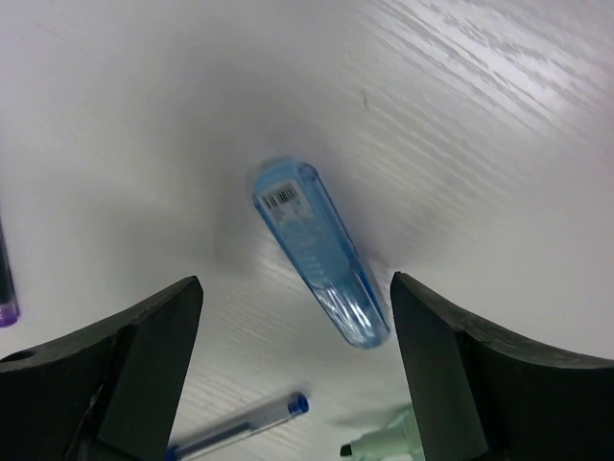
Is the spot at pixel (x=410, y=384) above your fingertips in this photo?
no
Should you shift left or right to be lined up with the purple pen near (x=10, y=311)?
left
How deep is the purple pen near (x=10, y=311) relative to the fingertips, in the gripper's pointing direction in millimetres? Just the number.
8
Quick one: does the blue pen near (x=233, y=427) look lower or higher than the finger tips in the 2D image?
lower
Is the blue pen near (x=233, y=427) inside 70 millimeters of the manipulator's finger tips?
no
